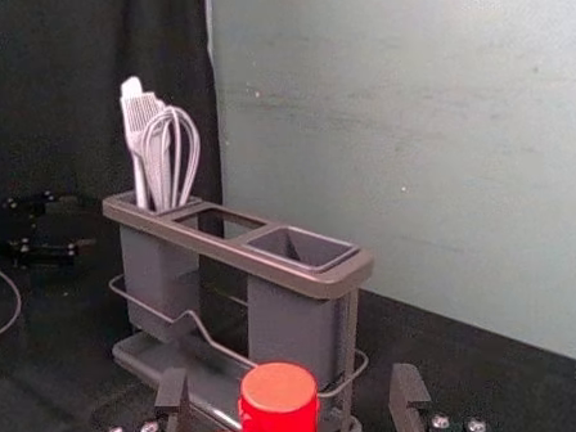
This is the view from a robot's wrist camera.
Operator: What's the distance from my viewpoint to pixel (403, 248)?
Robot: 0.918 m
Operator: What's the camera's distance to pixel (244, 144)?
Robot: 1.069 m
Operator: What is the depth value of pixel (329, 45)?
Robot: 0.887 m
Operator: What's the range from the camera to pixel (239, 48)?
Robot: 1.006 m
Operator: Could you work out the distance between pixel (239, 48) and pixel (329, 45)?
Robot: 0.212 m
